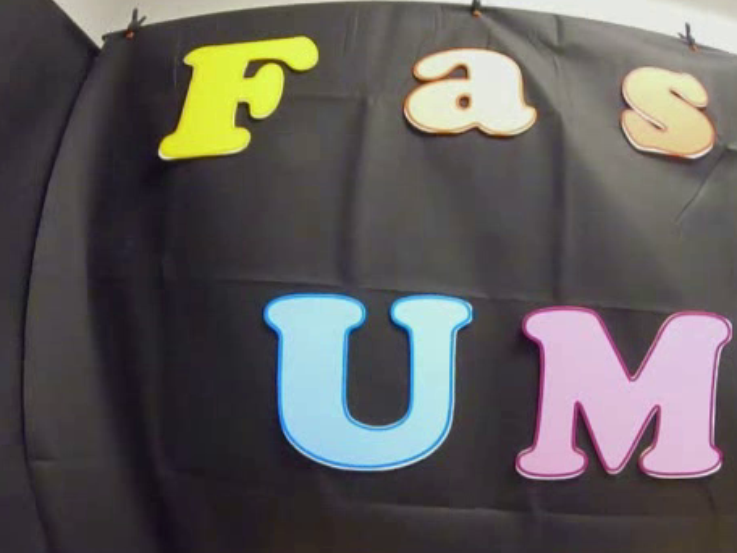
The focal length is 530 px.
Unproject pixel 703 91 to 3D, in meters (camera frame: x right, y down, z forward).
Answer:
(0.662, -0.476, 0.846)

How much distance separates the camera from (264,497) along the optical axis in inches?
27.83

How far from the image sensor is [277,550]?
0.69 m

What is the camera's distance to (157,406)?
29.28 inches

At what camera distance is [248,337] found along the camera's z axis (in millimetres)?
769

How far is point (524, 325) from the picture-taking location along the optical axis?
76.9 centimetres

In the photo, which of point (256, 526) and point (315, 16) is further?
point (315, 16)

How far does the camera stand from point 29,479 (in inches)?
26.28

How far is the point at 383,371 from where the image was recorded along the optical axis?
2.486 ft

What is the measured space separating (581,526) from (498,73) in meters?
0.92

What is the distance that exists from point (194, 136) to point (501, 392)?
0.72 metres

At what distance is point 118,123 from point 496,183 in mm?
711

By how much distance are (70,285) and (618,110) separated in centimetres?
102.3

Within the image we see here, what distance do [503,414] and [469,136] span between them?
1.747ft

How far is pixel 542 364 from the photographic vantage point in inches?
29.17

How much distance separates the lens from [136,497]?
70.6cm

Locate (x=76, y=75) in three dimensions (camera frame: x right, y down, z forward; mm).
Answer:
(-626, -520, 907)

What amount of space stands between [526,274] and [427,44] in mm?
560

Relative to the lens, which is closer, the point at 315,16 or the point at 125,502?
the point at 125,502

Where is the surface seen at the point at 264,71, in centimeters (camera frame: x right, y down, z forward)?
(-20.2, -44.7, 90.3)

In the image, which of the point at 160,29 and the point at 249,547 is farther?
the point at 160,29
